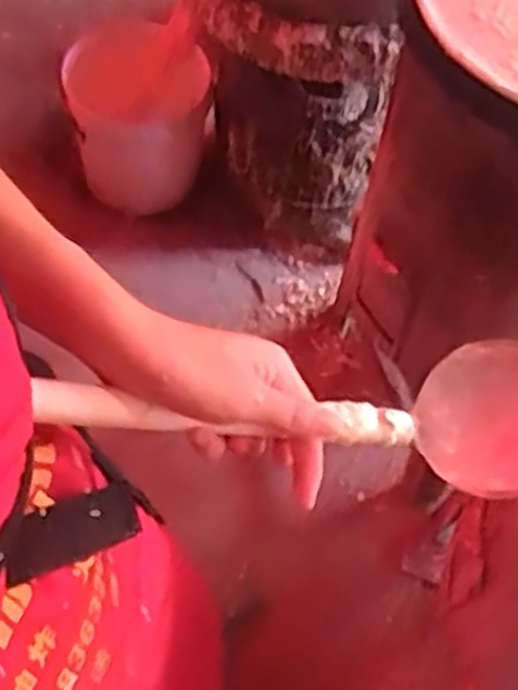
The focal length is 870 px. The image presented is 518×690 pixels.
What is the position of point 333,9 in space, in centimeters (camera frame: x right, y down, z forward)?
(9.9, -44.2, 115.1)

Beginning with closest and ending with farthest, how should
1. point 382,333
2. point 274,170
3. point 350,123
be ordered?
point 382,333 < point 350,123 < point 274,170

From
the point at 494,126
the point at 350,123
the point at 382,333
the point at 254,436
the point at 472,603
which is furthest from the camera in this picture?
the point at 350,123

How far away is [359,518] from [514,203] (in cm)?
73.1

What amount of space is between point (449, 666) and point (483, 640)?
37.6 cm

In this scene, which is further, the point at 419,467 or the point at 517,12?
the point at 419,467

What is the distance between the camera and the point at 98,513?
44.2 cm

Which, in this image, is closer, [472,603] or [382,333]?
[472,603]

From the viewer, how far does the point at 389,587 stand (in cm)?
137.0

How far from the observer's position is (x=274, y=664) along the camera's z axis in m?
1.35

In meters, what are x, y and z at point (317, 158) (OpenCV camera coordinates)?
(0.095, -0.303, 1.413)

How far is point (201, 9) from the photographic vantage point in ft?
3.91

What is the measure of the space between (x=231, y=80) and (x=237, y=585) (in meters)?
0.81

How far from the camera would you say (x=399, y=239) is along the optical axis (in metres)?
1.04

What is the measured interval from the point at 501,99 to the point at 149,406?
50.4 cm

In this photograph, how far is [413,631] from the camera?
1.33m

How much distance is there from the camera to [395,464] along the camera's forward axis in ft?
4.71

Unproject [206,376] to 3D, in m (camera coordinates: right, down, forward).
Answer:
(-0.025, 0.015, 0.417)

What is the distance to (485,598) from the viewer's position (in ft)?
2.96

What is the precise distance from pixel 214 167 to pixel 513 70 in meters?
1.06

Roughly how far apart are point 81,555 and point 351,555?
104.0cm

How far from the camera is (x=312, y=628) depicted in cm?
137.0

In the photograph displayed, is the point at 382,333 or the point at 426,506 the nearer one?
the point at 382,333
